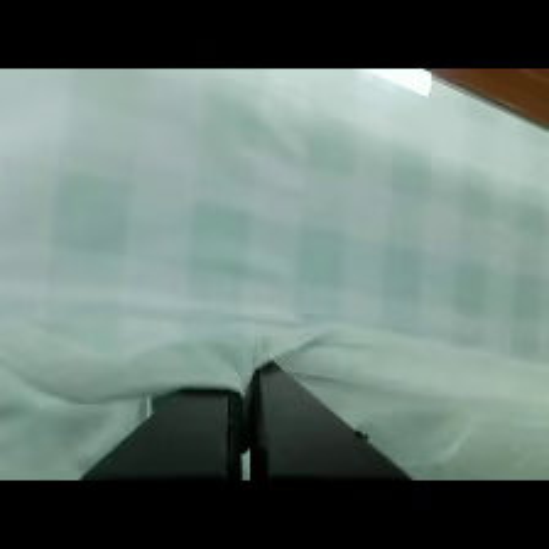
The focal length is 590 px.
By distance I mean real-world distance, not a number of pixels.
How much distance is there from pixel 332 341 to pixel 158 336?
12.6cm

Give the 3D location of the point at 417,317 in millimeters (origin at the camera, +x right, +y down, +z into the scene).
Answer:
(121, 25, 440)

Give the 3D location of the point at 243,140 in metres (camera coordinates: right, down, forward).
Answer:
(-0.007, -0.089, 0.364)

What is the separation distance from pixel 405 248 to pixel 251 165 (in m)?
0.141

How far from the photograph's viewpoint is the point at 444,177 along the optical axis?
18.11 inches

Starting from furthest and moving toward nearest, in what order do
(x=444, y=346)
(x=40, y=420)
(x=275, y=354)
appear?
(x=444, y=346)
(x=275, y=354)
(x=40, y=420)

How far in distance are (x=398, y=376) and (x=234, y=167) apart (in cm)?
19.4

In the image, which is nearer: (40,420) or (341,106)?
(40,420)

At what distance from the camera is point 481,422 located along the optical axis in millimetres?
477

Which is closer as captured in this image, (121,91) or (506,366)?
(121,91)

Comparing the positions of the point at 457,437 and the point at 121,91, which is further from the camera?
the point at 457,437

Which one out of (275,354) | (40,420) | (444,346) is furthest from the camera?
(444,346)

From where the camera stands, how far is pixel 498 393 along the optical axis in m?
0.491

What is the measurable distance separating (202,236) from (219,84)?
0.308 ft

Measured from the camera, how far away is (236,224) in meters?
0.359

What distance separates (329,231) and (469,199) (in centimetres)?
14.8

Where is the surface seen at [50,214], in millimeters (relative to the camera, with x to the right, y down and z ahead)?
(-105, -36, 301)

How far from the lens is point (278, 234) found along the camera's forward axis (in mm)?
375

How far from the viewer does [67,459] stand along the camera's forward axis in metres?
0.303

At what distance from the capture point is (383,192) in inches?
16.73

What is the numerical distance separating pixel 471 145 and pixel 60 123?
0.327 metres

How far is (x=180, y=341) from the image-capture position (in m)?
0.339

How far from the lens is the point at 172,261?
0.336 meters
